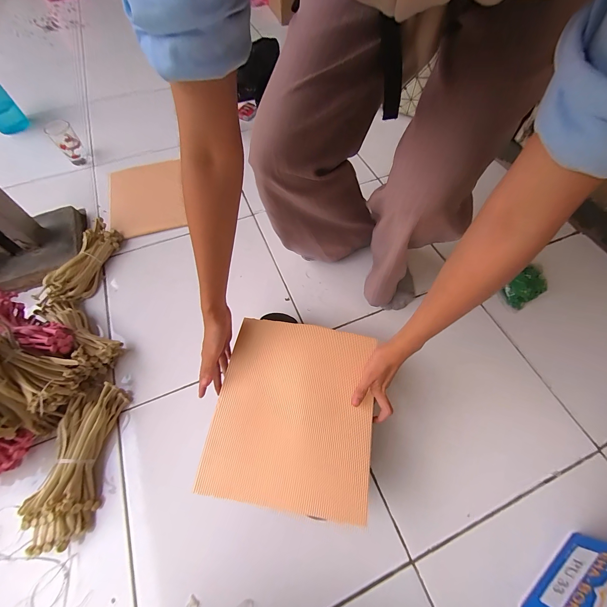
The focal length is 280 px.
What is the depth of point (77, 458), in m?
0.45
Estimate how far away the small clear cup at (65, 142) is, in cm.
86.2
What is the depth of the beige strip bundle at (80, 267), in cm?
67.7
